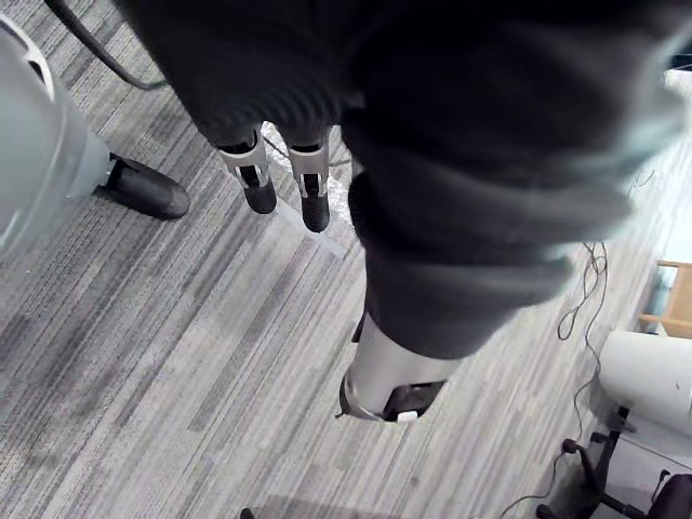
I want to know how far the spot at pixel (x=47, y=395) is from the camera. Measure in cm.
51.9 centimeters
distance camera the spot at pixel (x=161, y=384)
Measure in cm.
60.3 centimeters
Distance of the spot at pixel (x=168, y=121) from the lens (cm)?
55.8 centimeters
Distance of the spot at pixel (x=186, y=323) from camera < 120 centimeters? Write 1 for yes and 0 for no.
1
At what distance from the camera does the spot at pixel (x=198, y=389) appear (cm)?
63.9 centimeters
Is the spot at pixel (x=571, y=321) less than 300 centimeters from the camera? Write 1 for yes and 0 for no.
1
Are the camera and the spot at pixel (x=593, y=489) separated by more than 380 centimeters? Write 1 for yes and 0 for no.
0
